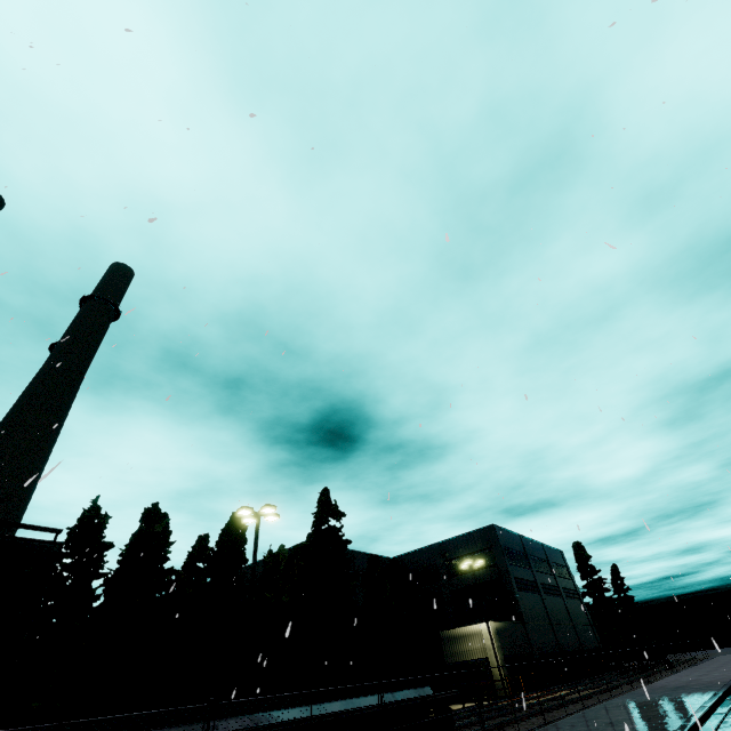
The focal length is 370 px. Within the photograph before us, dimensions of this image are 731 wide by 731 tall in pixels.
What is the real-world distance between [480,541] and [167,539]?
1371 inches

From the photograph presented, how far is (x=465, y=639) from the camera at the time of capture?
112ft

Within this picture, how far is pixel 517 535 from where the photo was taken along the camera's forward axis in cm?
4947

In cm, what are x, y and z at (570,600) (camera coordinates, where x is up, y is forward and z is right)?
(-3333, 5191, 2912)

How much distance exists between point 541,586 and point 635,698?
30.4m

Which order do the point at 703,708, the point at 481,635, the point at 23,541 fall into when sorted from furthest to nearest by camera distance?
the point at 481,635 → the point at 703,708 → the point at 23,541

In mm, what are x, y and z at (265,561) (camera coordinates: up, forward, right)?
(-19779, 36906, -10092)

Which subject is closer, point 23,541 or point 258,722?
point 23,541

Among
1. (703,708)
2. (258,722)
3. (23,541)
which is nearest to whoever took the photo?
(23,541)

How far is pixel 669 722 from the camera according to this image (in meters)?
12.4

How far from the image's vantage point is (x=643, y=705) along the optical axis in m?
16.8

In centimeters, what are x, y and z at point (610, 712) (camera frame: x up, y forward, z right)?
(-1529, 1612, 1081)

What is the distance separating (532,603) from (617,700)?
1004 inches

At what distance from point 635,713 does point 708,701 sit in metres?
3.21

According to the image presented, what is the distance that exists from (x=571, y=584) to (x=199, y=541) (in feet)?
177

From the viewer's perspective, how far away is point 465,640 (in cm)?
3419

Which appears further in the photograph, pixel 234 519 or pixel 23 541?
pixel 234 519

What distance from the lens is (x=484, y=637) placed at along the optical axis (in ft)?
108

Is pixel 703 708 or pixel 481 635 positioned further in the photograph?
pixel 481 635

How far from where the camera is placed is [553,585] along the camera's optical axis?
49.9 meters

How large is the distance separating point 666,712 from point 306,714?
14734 millimetres

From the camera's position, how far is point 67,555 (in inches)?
1320

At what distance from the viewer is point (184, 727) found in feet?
26.3
